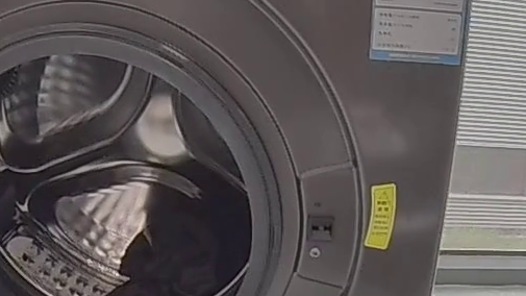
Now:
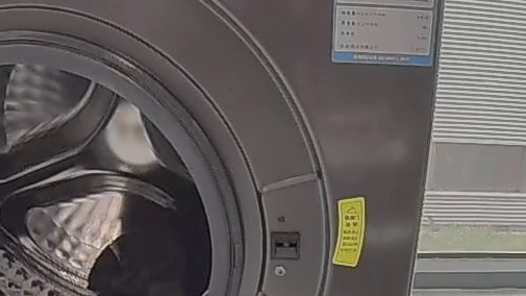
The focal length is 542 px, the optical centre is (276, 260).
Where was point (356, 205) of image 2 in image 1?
[388, 191]
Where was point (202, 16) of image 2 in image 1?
[251, 14]
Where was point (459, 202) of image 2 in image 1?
[466, 205]
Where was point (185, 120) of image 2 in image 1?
[232, 109]
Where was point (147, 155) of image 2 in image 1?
[177, 147]
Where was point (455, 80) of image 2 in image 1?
[469, 83]
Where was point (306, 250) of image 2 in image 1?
[340, 233]
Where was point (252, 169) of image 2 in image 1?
[292, 156]
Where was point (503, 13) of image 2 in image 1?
[514, 16]
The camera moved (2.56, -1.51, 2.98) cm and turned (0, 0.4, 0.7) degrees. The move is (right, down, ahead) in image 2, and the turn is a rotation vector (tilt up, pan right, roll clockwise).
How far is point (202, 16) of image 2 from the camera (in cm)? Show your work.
Same point in image 1: (251, 14)
Lens distortion: too large to triangulate
Depth ≈ 32.6 cm
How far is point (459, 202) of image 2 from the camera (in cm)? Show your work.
Same point in image 1: (466, 205)
Lens distortion: too large to triangulate
Depth ≈ 125.7 cm
